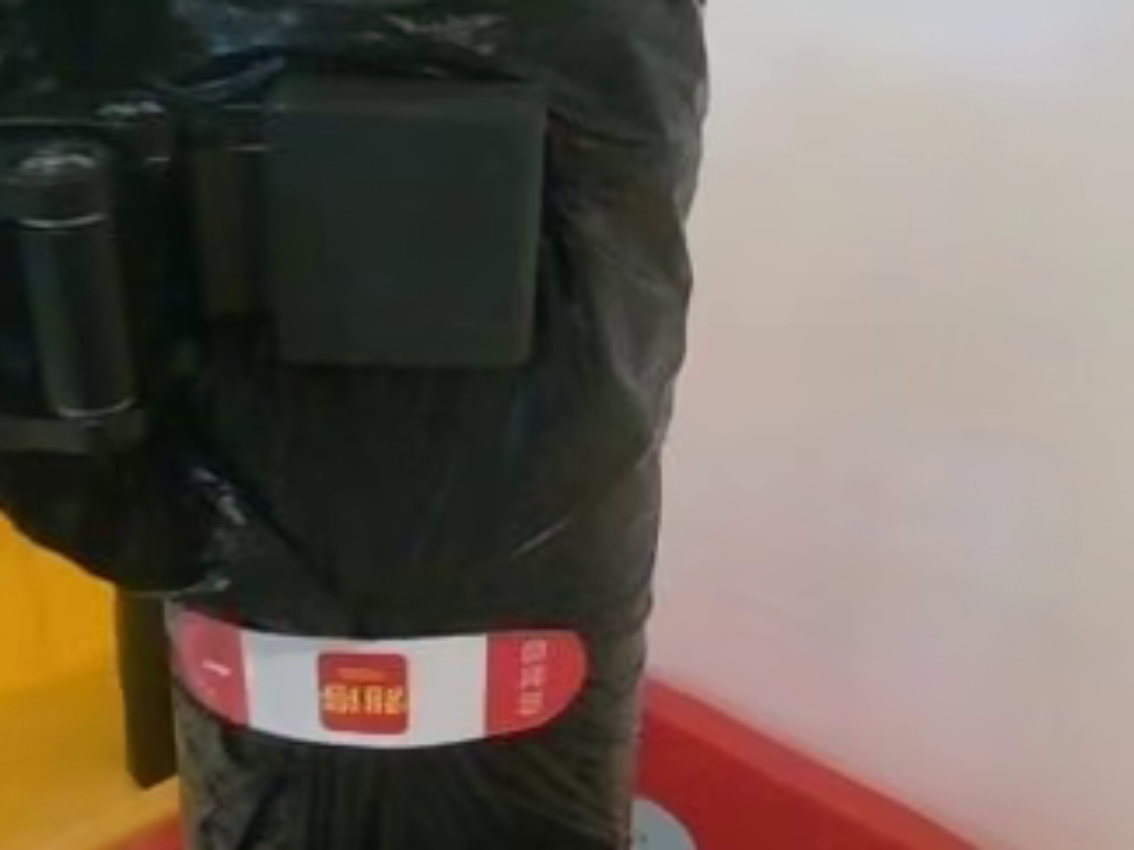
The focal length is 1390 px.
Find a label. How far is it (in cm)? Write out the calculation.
Location: (376, 694)
Opposite edges: (180, 675), (575, 694)
Span in pixels = √((575 - 180)² + (694 - 675)²) = 395 px
Actual span ≈ 3.4 cm
Depth = focal length · actual span / span in pixels = 1390 · 3.4 / 395 = 12.0 cm
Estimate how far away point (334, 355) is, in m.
0.096
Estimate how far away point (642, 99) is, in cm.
9.8
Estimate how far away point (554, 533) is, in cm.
10.9
